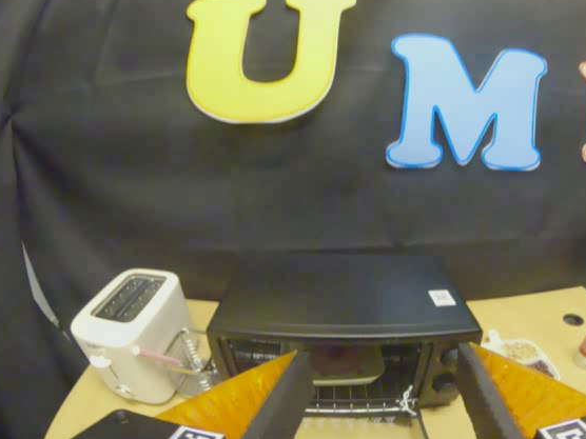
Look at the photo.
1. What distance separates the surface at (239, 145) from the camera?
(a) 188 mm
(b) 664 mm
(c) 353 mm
(b) 664 mm
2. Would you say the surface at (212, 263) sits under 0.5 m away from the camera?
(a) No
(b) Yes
(a) No
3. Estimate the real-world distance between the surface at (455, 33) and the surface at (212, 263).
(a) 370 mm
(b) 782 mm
(b) 782 mm
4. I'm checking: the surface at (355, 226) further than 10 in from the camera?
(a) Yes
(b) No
(a) Yes
